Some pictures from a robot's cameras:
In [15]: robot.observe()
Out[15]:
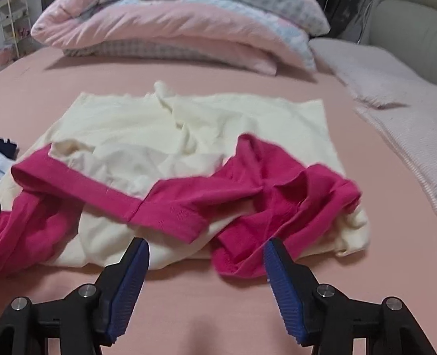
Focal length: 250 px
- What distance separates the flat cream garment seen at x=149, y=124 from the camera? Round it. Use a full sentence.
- From the lens, the flat cream garment seen at x=149, y=124 is about 0.40 metres away.
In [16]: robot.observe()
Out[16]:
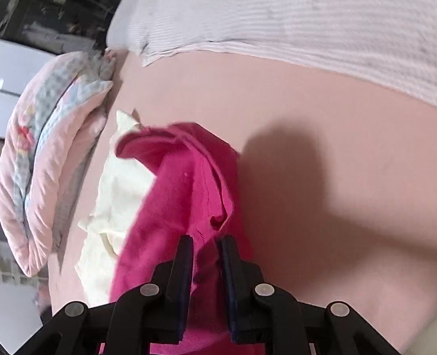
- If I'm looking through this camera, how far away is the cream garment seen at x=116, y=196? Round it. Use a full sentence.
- Measured from the camera, the cream garment seen at x=116, y=196 is 0.43 metres away.
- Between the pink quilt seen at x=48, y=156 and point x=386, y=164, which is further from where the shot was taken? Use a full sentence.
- Given point x=386, y=164 and the pink quilt seen at x=48, y=156, the farther one from the lens is the pink quilt seen at x=48, y=156.
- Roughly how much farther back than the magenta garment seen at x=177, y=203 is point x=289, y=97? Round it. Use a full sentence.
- Subtracting the depth of the magenta garment seen at x=177, y=203 from that of point x=289, y=97 gives 0.06 metres.
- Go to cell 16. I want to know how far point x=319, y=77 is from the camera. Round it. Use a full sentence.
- Point x=319, y=77 is at a depth of 0.18 metres.
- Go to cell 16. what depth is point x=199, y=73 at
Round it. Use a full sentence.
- Point x=199, y=73 is at a depth of 0.33 metres.
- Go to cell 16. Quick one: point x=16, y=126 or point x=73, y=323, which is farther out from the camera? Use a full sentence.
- Of point x=73, y=323 and point x=16, y=126, the more remote from the camera is point x=16, y=126.
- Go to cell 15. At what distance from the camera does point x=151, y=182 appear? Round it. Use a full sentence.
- In camera coordinates, point x=151, y=182 has a depth of 0.22 metres.
